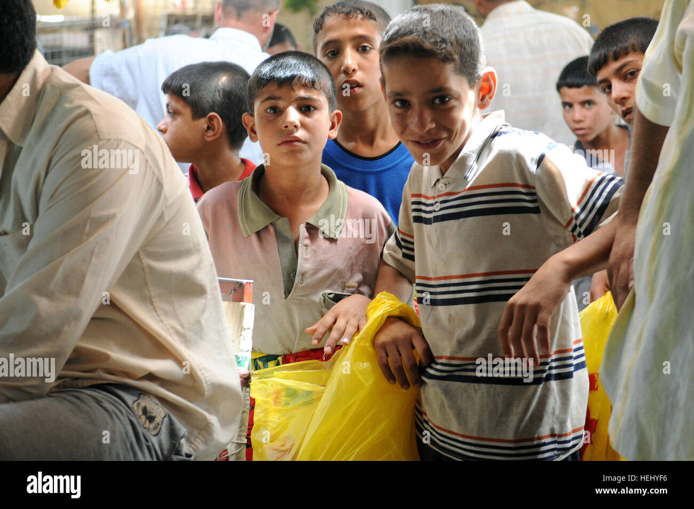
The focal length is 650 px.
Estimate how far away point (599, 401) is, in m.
1.349
